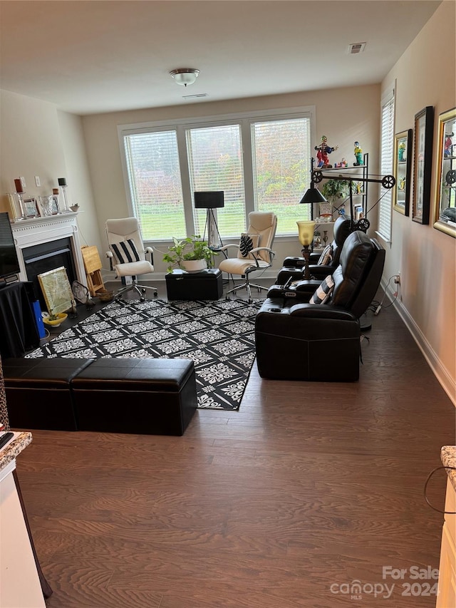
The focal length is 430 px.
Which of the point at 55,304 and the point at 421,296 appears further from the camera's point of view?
the point at 55,304

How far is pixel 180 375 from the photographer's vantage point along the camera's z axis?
269cm

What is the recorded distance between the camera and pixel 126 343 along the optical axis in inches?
168

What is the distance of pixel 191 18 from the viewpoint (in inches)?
115

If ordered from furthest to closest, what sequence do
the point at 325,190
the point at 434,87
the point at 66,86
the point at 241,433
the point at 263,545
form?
the point at 325,190 > the point at 66,86 > the point at 434,87 > the point at 241,433 > the point at 263,545

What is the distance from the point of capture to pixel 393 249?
4945mm

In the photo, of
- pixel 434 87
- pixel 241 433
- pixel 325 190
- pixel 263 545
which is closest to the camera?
pixel 263 545

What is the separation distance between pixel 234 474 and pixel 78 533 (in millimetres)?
808

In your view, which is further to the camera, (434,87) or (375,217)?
(375,217)

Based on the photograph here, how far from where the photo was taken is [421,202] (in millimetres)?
3467

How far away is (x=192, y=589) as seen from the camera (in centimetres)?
166

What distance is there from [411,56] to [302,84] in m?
1.76

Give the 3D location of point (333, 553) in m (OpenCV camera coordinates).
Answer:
(0.44, 1.04, 1.77)

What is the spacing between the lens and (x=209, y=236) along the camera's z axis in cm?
643

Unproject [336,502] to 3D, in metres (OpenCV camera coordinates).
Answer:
(0.52, 0.95, 2.04)

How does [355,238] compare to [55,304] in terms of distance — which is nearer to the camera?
[355,238]

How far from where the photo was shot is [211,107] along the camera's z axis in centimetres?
623

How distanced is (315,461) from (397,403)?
0.86m

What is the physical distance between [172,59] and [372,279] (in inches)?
105

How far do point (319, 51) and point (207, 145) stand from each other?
2708 millimetres

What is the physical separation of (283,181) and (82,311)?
340 centimetres

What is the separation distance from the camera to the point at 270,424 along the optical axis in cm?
273

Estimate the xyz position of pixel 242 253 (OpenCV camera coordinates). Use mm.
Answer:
(204, -708, 5965)
